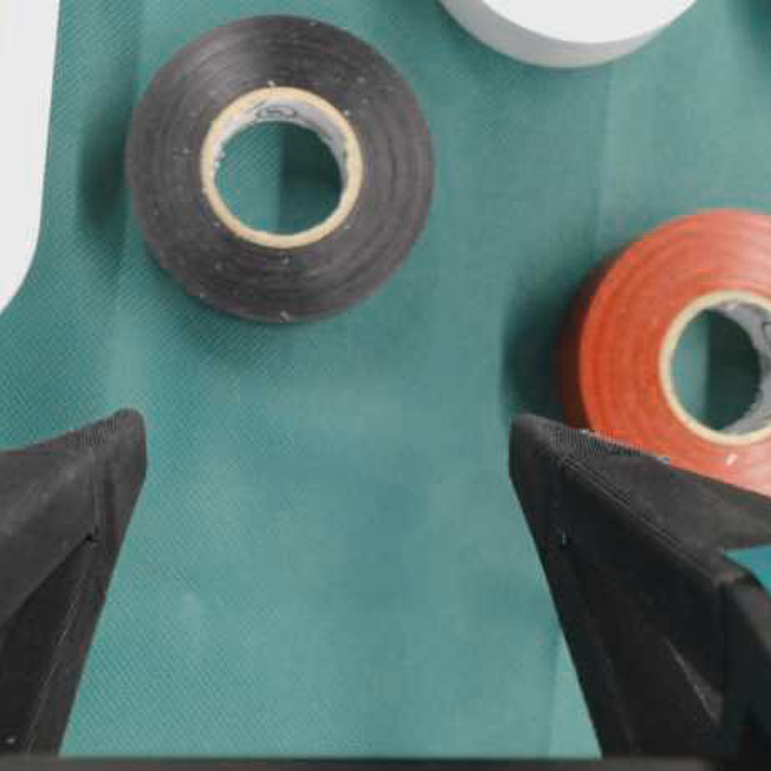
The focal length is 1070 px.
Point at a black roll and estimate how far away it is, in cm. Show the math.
Pixel: (299, 71)
Opposite edges: (128, 169), (432, 169)
Apparent span = 432 - 128 = 304 px
Real span: about 6.9 cm
Distance = focal length * real span / apparent span = 1070 * 6.9 / 304 = 24.3 cm
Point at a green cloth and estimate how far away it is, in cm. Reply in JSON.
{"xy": [330, 592], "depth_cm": 25.9}
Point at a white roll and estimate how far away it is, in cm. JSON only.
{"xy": [540, 32], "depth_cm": 24.9}
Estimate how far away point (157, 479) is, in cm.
25.5
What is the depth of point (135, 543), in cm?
25.4
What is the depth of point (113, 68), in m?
0.257
